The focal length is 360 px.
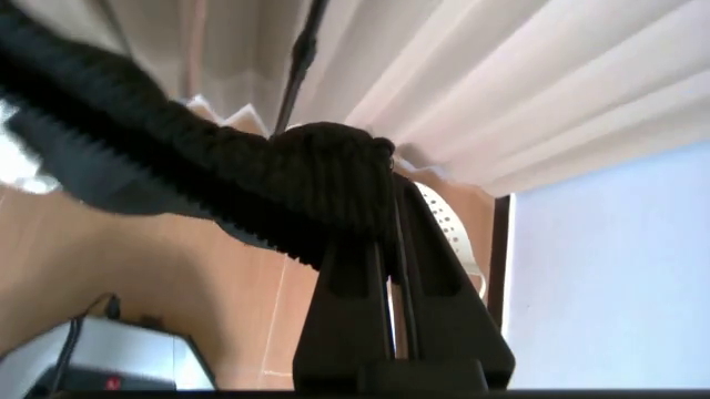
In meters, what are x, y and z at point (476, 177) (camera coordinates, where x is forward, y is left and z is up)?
(1.464, -0.497, 0.090)

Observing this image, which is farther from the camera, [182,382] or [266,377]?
[266,377]

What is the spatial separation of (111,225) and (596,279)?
148.8cm

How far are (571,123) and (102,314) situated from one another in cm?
128.1

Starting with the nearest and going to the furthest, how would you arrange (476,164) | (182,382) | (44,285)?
(182,382), (44,285), (476,164)

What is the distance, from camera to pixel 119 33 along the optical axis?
82.6 centimetres

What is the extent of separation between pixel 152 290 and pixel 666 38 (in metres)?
1.386

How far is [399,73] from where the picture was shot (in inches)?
35.04

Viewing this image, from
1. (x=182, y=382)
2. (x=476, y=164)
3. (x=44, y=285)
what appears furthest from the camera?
(x=476, y=164)

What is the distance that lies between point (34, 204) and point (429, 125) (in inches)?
47.11

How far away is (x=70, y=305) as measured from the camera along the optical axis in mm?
1030

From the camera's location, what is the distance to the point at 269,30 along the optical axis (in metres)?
0.855

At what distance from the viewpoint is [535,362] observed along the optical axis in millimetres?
1213

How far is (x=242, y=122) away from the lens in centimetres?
129.7

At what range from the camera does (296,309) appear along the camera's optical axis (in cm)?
122.8

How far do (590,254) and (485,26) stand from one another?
32.04 inches

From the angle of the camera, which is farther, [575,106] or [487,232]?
[487,232]

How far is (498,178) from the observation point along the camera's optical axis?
4.706 ft

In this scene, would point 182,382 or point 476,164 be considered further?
point 476,164

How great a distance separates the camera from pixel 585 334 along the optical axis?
1070 mm

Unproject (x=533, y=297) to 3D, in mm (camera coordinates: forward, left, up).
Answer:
(1282, -640, -350)

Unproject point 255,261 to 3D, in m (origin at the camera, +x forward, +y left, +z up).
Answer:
(1.217, 0.333, -0.207)

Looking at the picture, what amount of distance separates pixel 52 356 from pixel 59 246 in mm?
394
